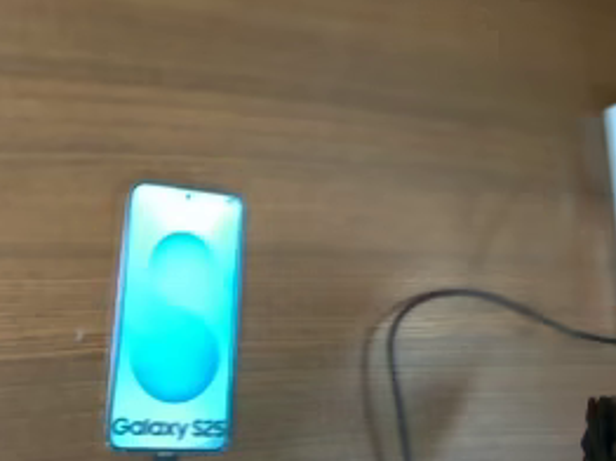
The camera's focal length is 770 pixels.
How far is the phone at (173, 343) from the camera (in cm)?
42.6
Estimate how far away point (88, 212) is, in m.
0.43
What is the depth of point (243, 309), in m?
0.45
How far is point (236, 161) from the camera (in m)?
0.47
